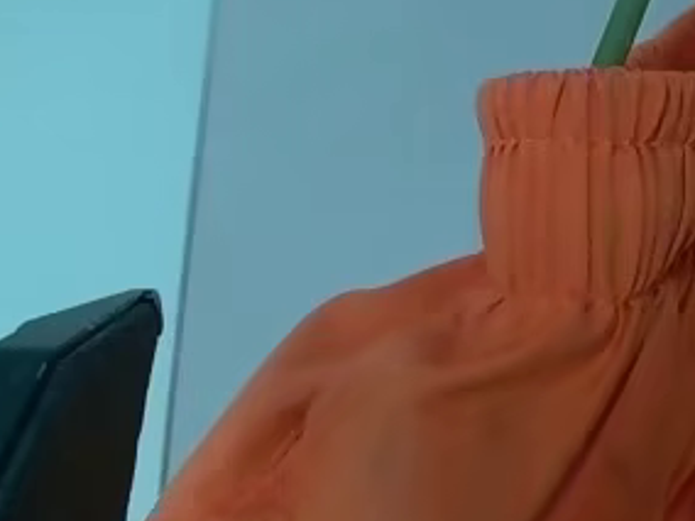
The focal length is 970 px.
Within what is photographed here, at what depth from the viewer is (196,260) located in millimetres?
374

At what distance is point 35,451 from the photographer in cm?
7.1

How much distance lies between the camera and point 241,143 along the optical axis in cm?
38.7

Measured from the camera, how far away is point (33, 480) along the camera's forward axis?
0.070m

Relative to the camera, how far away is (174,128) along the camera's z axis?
410 mm

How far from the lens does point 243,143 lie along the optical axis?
386mm

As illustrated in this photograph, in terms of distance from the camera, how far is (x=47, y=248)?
16.39 inches

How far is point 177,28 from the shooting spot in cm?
43.4

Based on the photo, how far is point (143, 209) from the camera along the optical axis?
39.9 centimetres
